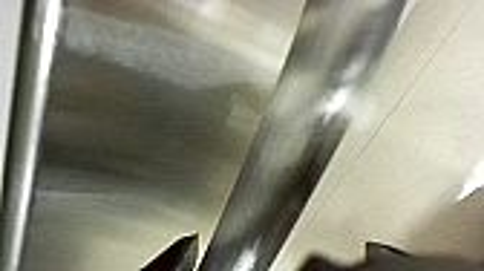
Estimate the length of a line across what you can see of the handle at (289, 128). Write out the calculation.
Actual size: about 4.3 cm
Endpoints: (263, 118), (333, 146)
Size in the image = sqrt((333 - 263)^2 + (146 - 118)^2) = 75 px
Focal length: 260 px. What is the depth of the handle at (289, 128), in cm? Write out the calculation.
Depth = focal length * actual size / size in the image = 260 * 4.3 / 75 = 14.9 cm
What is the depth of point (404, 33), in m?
0.72
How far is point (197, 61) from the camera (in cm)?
17.3
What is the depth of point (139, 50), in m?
0.15
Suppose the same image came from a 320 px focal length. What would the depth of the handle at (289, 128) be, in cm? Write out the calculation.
Depth = focal length * actual size / size in the image = 320 * 4.3 / 75 = 18.3 cm
